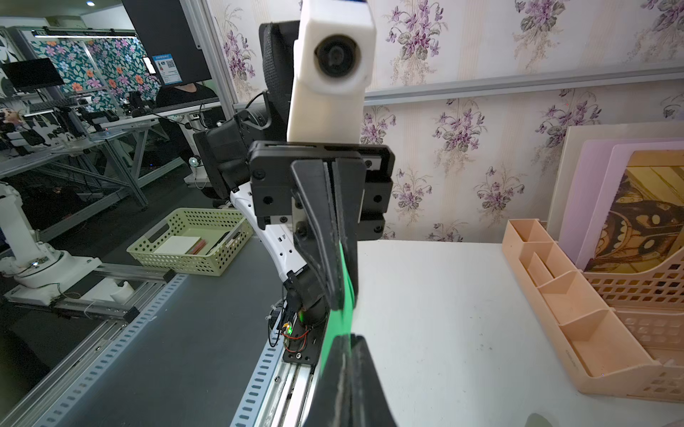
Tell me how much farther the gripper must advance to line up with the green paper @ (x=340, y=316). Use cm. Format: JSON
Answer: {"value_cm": 1.6}
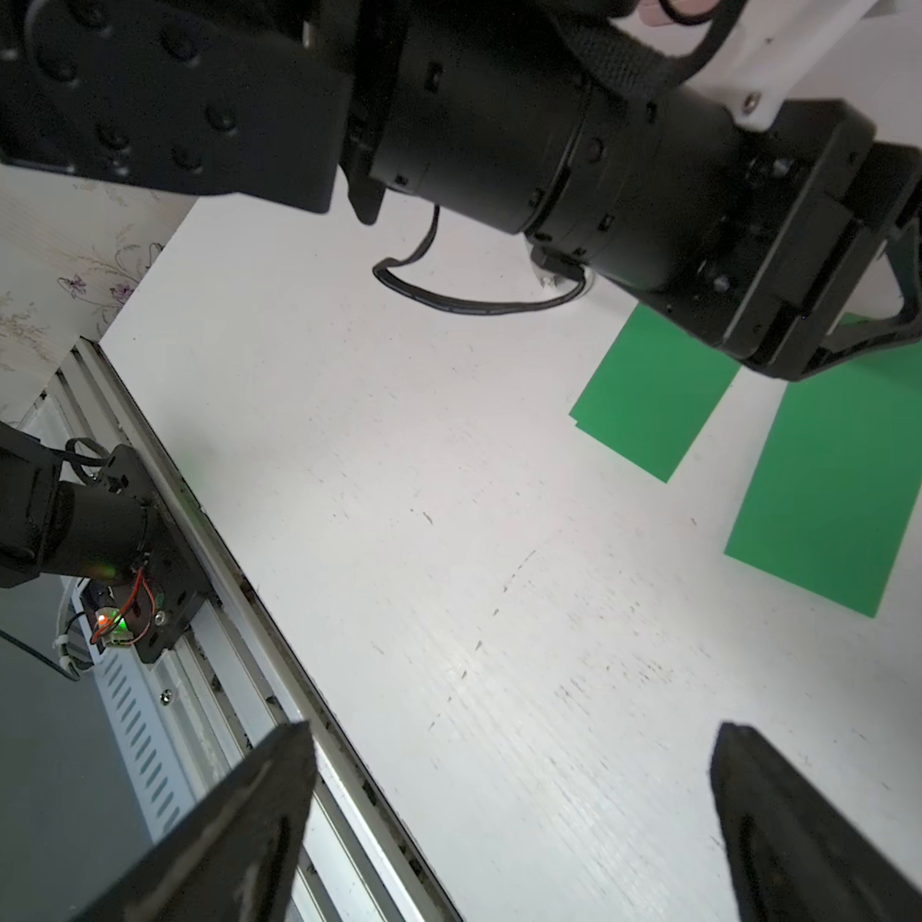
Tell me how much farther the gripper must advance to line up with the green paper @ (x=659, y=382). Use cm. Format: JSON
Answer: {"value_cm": 20.2}
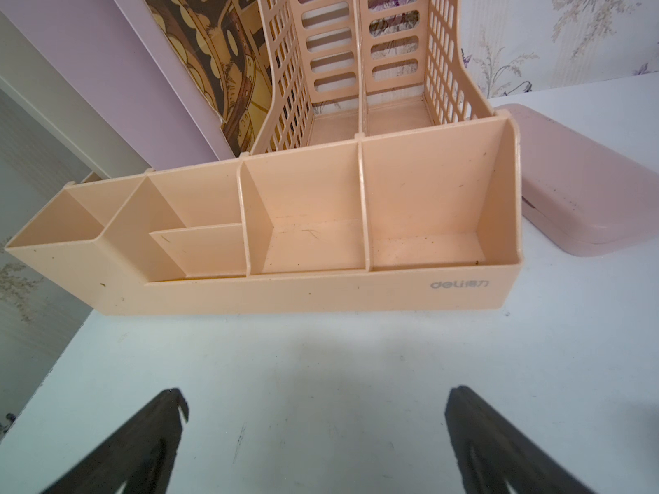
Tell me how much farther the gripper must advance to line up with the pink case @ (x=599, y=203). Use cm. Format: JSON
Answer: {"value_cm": 11.1}
